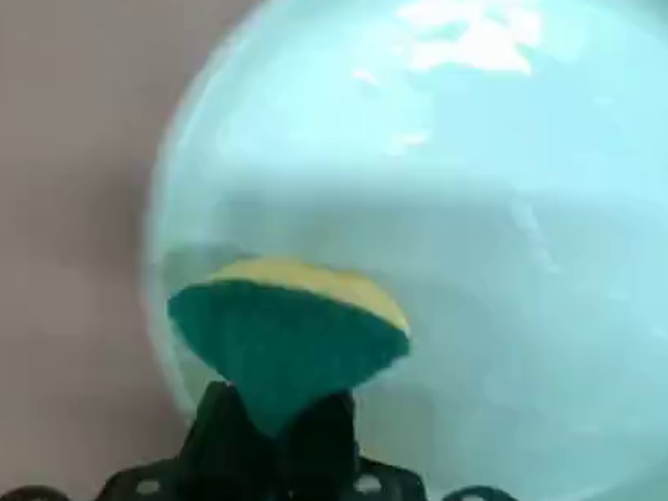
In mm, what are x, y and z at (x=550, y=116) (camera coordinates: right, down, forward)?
(60, -37, 173)

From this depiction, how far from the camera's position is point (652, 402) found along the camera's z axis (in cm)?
18.5

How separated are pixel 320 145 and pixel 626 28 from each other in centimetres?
8.7

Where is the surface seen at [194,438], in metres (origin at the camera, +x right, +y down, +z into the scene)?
(-0.026, 0.035, 0.120)

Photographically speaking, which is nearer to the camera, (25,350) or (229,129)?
(229,129)

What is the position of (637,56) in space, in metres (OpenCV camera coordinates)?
(0.082, -0.052, 0.167)

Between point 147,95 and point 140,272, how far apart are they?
2.09 inches

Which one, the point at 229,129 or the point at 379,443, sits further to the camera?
the point at 379,443

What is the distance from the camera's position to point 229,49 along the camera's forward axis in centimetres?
15.8

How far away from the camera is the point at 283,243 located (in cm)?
18.3

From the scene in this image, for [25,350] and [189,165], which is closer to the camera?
[189,165]

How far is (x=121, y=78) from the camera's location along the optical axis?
17.9cm

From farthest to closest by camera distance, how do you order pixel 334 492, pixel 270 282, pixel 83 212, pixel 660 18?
pixel 83 212, pixel 660 18, pixel 270 282, pixel 334 492

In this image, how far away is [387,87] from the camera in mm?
173

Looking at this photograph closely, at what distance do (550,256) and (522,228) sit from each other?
0.011 meters

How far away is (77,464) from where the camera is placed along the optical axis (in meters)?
0.204

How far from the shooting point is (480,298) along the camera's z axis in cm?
18.4

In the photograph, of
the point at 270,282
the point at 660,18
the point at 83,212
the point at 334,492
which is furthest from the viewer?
the point at 83,212

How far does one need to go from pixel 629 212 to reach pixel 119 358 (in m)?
0.157

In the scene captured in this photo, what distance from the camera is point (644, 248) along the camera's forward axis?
0.179 metres

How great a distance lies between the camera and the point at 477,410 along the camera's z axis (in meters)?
0.190

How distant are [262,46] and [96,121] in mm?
57

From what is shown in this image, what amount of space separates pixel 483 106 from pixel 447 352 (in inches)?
2.82
